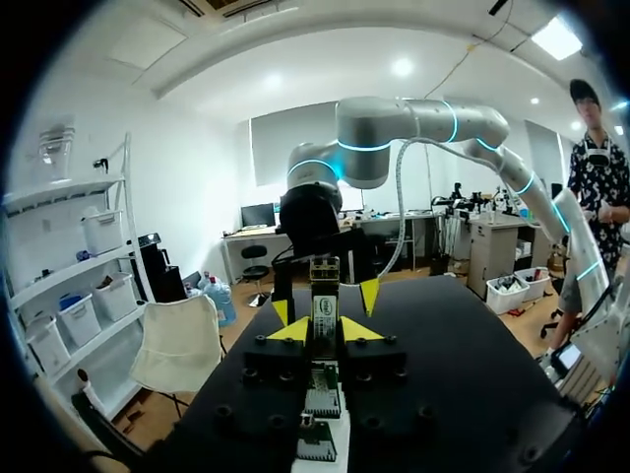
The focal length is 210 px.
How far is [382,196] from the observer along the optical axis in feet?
9.510

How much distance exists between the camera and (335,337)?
0.103m

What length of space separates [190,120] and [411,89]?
121.38 inches

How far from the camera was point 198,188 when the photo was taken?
7.475 ft

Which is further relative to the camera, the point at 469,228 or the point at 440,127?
the point at 469,228

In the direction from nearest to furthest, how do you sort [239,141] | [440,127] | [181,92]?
[440,127], [181,92], [239,141]

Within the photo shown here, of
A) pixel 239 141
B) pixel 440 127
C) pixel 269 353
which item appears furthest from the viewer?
pixel 239 141

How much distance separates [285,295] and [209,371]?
101.0cm

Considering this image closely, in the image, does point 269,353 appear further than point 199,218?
No

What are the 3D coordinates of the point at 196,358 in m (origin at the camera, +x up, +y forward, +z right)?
(-0.651, 0.853, -0.711)

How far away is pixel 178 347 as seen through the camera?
83.9 cm

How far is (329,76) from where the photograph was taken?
1.942m

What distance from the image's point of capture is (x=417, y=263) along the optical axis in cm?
273.5

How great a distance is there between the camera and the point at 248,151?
3.080m

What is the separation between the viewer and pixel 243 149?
3.080m

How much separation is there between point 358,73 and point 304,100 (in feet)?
3.179

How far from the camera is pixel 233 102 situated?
221.3cm

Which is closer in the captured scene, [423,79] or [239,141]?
[423,79]

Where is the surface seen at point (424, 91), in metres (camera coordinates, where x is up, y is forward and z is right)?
(2.187, 2.171, 1.468)

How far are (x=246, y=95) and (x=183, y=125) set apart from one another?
0.917 m

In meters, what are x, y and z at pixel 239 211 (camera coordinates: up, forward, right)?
(0.493, 3.232, -1.409)

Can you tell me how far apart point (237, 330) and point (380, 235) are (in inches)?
80.94

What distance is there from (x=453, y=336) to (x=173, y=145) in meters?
2.849
